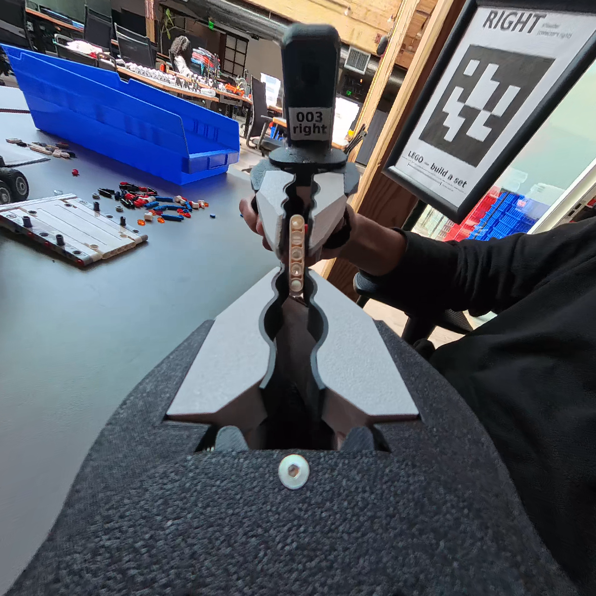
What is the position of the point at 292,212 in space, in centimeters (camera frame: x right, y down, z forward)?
(-0.5, -8.2, 24.0)

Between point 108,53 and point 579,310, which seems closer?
point 579,310

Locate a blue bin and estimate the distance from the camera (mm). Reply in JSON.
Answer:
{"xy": [129, 122], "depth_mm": 384}

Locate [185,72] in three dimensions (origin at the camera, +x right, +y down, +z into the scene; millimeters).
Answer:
(-1560, -3131, 3466)

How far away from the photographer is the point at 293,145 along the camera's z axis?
252mm

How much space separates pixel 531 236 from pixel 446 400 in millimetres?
439

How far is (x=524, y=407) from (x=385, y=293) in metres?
0.22

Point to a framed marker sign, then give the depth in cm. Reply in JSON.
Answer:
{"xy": [483, 106], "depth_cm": 43.8}

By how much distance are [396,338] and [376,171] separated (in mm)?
738

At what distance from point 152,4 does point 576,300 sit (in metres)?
7.99

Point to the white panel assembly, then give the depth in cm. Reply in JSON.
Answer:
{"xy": [64, 225], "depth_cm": 23.5}

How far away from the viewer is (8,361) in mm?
146

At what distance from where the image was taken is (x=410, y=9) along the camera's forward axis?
3.64 m

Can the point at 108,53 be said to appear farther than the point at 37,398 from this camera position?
Yes

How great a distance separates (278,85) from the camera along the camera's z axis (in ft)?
15.42

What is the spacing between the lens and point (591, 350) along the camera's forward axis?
235mm

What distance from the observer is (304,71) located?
0.20m

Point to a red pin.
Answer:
(306, 229)

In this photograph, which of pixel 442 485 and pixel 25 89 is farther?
pixel 25 89

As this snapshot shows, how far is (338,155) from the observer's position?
23.2 cm

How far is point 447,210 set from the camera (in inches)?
19.91
